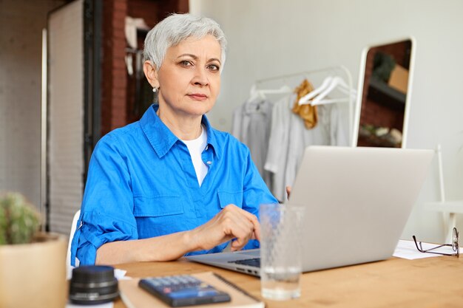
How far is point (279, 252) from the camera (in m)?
0.847
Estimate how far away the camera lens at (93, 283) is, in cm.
78.0
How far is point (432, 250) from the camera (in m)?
1.377
